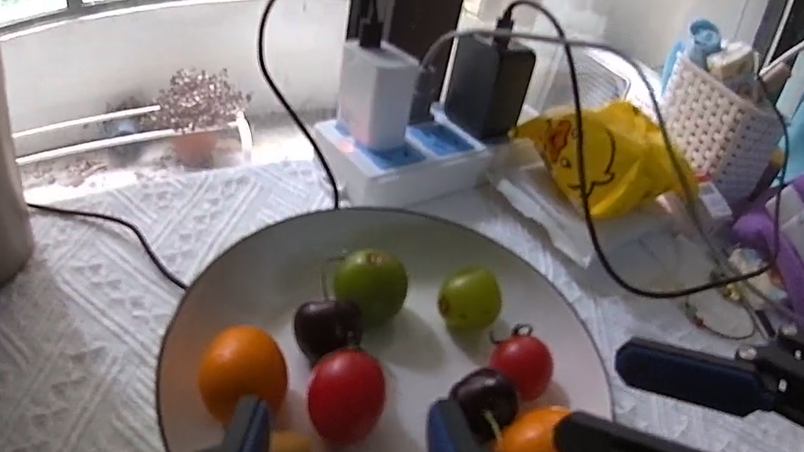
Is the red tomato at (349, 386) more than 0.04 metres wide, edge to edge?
No
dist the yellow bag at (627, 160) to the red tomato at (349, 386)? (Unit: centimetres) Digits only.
22
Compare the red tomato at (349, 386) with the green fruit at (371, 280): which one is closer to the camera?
red tomato
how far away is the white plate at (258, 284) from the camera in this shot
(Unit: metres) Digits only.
0.21
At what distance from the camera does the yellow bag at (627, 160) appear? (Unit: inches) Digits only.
10
